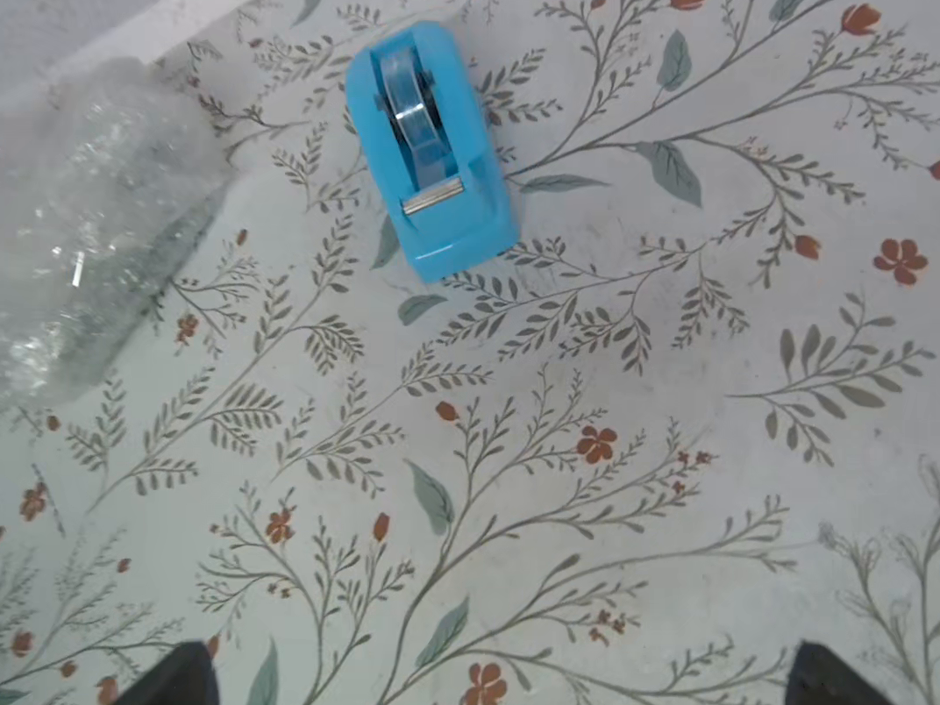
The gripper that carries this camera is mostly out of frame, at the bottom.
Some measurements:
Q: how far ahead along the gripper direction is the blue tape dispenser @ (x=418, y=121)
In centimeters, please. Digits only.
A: 19
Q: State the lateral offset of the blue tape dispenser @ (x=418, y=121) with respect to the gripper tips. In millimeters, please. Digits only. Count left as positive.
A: 37
